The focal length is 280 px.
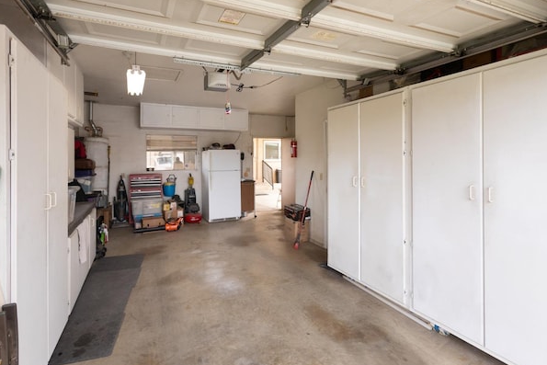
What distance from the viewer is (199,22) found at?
6.95ft

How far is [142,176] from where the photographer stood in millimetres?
6488

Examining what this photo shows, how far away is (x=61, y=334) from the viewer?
2.34 metres

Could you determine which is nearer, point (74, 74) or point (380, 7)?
point (380, 7)

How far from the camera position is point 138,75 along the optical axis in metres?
2.47

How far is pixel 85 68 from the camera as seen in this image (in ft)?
12.8

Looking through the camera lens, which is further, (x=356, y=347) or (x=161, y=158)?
(x=161, y=158)

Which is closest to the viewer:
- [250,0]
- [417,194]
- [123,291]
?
[250,0]

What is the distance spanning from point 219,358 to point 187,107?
5.62 meters

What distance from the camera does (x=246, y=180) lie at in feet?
24.3

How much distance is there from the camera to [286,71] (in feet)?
10.9

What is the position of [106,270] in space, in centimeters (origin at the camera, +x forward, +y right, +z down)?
(383, -227, 119)

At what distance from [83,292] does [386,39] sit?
13.1 feet

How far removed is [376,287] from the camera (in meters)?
3.09

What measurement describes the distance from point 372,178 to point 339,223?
2.62ft

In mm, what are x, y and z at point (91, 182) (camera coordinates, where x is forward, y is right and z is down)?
(5550, -3591, -3)

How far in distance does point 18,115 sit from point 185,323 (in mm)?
2121

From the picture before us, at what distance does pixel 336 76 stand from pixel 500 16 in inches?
69.1

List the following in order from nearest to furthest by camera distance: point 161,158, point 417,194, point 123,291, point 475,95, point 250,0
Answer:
point 250,0, point 475,95, point 417,194, point 123,291, point 161,158

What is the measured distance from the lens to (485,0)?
1.77m

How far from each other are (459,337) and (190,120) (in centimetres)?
613

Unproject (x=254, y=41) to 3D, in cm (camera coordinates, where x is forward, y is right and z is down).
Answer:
(246, -17, -123)

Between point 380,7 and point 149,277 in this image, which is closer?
point 380,7
